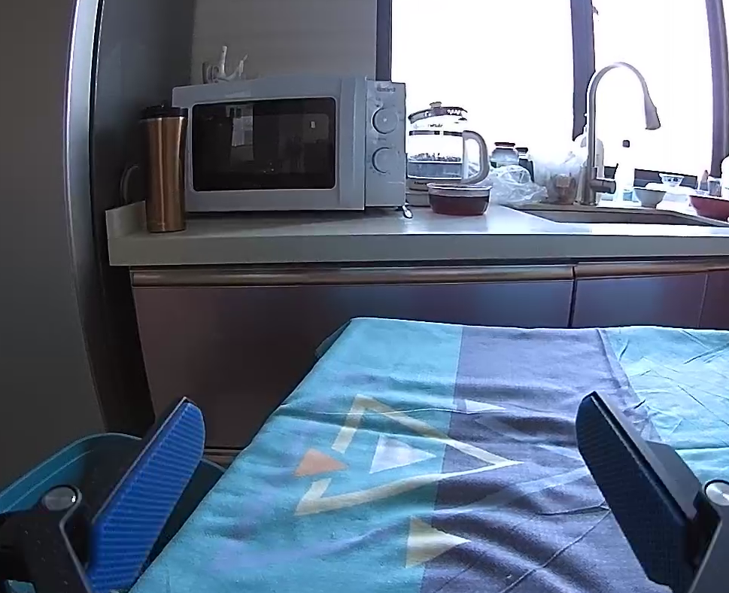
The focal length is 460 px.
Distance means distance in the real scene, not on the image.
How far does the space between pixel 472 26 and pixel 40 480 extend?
57.54 inches

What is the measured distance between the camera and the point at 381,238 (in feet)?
2.197

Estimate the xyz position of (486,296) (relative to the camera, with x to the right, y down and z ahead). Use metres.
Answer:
(0.190, 0.000, 0.707)

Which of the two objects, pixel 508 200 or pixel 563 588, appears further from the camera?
pixel 508 200

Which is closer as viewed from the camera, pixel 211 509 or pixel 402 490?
pixel 211 509

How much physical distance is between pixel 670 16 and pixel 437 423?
5.932ft

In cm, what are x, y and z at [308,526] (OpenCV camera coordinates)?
(-3.2, 12.8, 23.4)

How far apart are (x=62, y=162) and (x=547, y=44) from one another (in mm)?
1375

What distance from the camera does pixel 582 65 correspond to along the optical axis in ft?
4.089

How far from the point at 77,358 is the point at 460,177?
2.951 ft

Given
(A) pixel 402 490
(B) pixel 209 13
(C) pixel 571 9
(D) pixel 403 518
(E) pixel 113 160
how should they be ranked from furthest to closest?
(C) pixel 571 9 → (B) pixel 209 13 → (E) pixel 113 160 → (A) pixel 402 490 → (D) pixel 403 518

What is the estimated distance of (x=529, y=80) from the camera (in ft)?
4.154

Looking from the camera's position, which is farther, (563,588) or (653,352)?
(653,352)

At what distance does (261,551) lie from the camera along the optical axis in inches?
8.43

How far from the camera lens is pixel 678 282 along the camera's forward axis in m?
0.737

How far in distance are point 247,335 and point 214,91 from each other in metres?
0.449

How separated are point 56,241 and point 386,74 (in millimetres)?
1005

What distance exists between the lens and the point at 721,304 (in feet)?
2.507

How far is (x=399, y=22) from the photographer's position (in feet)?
3.915

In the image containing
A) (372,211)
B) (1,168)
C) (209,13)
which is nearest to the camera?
(1,168)

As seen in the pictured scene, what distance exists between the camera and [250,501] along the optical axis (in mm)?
252

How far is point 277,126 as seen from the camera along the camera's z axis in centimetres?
78.6

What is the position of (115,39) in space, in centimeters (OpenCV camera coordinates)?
(-41.5, -40.9, 59.2)
